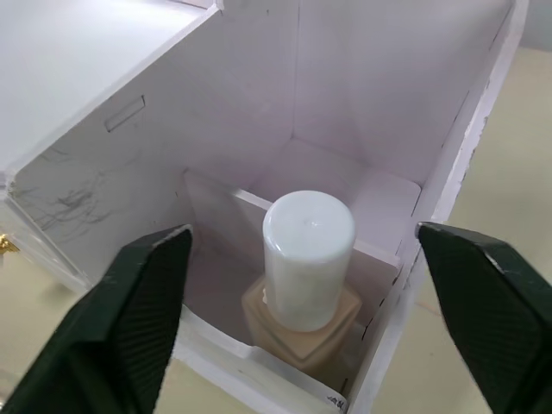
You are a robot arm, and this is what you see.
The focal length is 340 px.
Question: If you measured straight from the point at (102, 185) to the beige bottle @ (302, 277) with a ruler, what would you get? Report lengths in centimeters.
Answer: roughly 7 cm

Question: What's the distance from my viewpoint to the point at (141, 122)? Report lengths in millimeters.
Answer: roughly 118 mm

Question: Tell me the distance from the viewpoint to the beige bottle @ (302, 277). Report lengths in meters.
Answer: roughly 0.10 m

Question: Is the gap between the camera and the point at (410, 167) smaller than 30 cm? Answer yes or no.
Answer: yes

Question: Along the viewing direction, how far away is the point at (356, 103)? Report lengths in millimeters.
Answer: roughly 218 mm

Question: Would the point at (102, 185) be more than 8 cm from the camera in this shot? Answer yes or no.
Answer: yes

